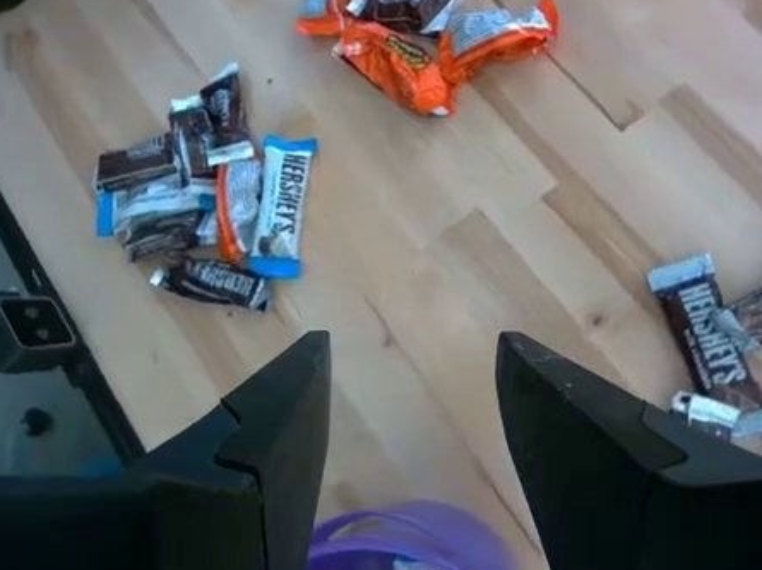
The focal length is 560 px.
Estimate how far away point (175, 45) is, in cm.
40.3
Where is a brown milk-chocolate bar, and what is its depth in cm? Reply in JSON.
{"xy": [684, 288], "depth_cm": 28.8}
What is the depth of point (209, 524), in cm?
4.8
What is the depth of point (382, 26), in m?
0.346
